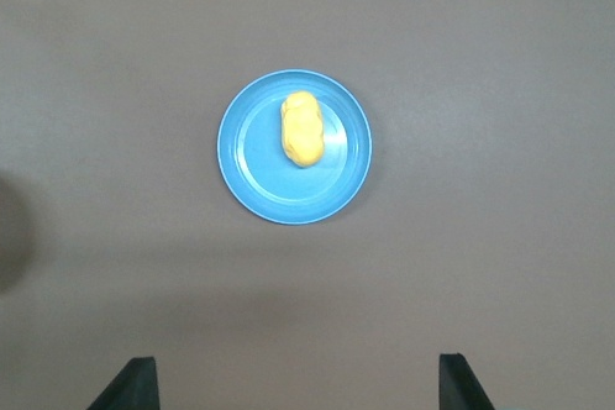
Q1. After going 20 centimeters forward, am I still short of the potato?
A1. Yes.

